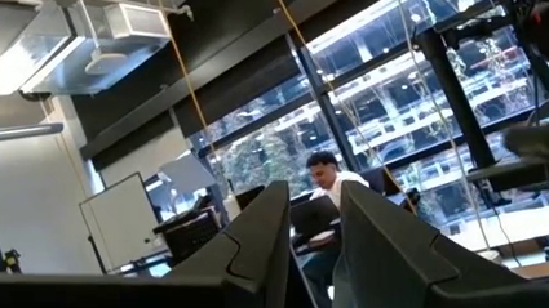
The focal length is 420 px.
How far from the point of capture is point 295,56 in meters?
3.366

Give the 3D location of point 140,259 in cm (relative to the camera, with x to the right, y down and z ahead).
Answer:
(-113.5, 89.0, 354.9)

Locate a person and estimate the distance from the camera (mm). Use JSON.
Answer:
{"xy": [321, 172], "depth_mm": 2972}

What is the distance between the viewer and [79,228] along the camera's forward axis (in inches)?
167.39

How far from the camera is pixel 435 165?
3.162 meters

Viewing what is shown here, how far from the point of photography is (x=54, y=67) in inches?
123.13

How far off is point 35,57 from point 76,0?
0.564 m

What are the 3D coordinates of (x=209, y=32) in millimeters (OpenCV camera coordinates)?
(-530, -996, 3368)

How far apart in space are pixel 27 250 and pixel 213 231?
7.642 ft

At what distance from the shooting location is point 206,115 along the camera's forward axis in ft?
12.618

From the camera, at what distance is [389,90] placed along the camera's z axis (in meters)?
3.189

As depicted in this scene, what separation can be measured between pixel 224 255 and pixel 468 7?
10.728ft

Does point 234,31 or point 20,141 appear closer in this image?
point 234,31

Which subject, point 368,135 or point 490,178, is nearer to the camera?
point 490,178

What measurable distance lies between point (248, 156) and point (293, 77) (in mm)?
821

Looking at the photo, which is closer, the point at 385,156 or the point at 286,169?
the point at 385,156

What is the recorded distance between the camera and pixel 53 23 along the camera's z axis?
2550mm

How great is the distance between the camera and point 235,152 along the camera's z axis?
3791 millimetres
